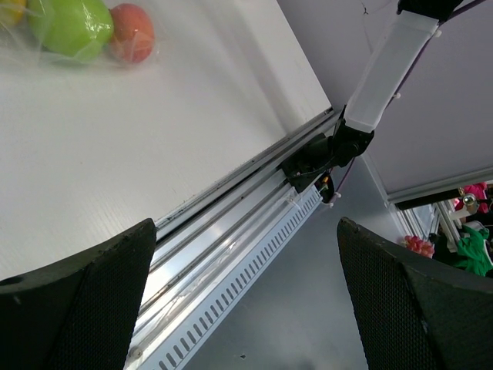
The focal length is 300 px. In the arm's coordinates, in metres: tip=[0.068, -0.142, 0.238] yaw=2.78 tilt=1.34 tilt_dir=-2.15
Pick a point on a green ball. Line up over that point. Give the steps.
Green ball: at (73, 27)
Where the gripper would land: (97, 268)
Gap right in the image ≈ -0.079 m
Gap up in the image ≈ 0.249 m
Image right, in the arm's axes = (cos(yaw), sin(yaw)) = (cos(2.78), sin(2.78)) = (-0.935, 0.354)
Image up, in the arm's axes = (-sin(yaw), cos(yaw)) = (-0.354, -0.935)
Move = gap right · image right + gap up · image up = -0.079 · (-0.935, 0.354) + 0.249 · (-0.354, -0.935) = (-0.014, -0.261) m
Target = tip + move = (0.068, -0.142) + (-0.014, -0.261) = (0.054, -0.403) m
Length of the move = √((-0.014)² + (-0.261)²) = 0.261 m
Lined up already (within 0.02 m)? 0.261 ≥ 0.02, so no
